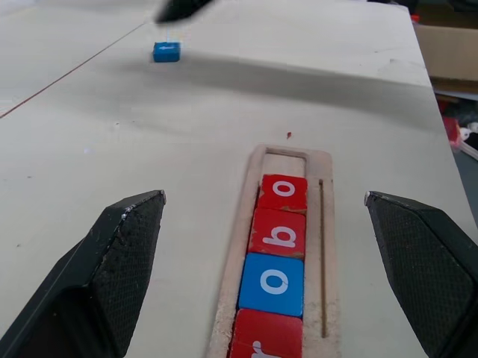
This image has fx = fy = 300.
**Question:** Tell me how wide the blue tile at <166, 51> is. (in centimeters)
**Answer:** About 3.2 cm.

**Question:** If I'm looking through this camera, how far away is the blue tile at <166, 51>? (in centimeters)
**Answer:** About 34.2 cm.

